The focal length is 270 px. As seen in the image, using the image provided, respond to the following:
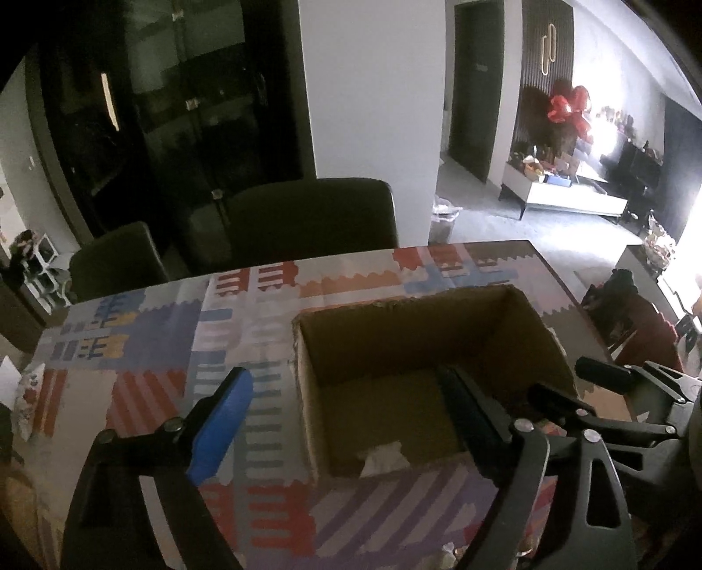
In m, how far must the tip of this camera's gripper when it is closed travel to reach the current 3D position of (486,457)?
0.079

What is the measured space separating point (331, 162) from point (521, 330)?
1.098 metres

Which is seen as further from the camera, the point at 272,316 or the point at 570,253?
the point at 570,253

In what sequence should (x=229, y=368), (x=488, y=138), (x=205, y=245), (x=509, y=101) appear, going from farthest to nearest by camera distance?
1. (x=488, y=138)
2. (x=509, y=101)
3. (x=205, y=245)
4. (x=229, y=368)

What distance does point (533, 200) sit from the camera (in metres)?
1.745

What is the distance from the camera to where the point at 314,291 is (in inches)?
18.25

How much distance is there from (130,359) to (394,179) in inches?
49.28

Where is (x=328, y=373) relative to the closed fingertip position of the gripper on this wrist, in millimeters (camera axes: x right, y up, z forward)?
(-23, -55, 182)

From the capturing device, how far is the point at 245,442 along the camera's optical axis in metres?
0.294

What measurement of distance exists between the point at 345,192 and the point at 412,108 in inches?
30.95

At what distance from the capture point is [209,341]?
1.315ft

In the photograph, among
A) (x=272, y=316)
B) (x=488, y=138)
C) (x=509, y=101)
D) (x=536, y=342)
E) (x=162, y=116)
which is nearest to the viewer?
(x=536, y=342)

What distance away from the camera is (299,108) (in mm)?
882

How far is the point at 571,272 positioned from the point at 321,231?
6.358 ft

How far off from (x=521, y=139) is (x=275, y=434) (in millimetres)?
2651

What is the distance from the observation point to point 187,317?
1.441 ft

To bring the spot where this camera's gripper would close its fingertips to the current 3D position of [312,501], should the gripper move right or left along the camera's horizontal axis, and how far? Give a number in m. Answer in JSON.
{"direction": "left", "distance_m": 0.040}

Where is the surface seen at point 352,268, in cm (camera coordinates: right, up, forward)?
(0.8, 5.6, 49.9)

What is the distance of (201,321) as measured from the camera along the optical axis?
431 millimetres

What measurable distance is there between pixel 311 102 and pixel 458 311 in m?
1.041

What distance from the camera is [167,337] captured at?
0.409m

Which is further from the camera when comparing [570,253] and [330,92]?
[570,253]

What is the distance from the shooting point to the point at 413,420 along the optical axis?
298mm

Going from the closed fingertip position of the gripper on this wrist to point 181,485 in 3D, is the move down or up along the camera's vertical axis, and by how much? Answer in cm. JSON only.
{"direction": "down", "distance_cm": 1.8}

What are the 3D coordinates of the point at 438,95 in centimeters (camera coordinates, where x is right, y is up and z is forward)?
(40.0, 89.5, 89.2)

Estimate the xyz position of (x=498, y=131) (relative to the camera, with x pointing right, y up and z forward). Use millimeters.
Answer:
(1401, 1551, 1870)

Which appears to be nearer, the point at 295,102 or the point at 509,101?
the point at 295,102
